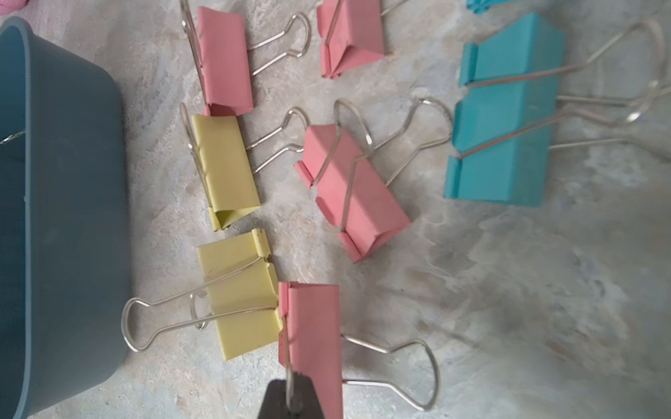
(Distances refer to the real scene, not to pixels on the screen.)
distance from the point at (x=410, y=150) to the point at (x=607, y=44) = 6.3 centimeters
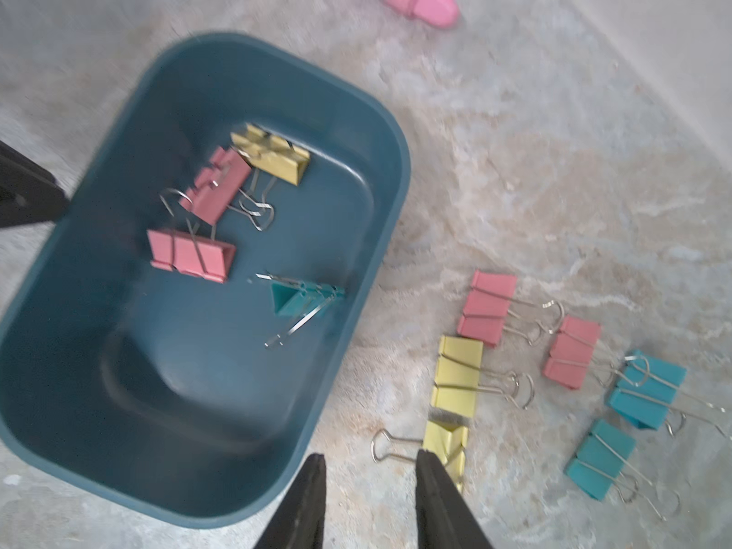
distance from the point at (x=530, y=448) to the point at (x=267, y=357) = 21.2 centimeters
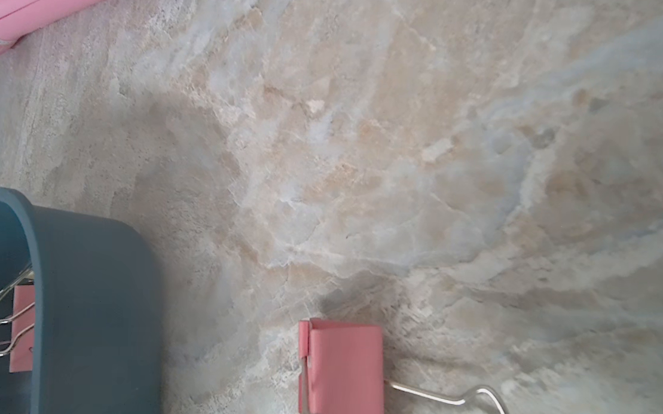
distance from the point at (x=483, y=340) to the point at (x=321, y=337) = 5.1 centimeters
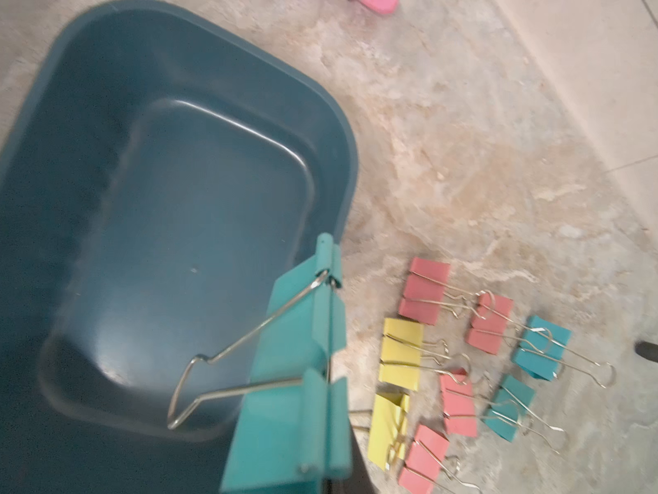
distance from the point at (x=455, y=99) to the point at (x=341, y=143) = 16.7 centimeters
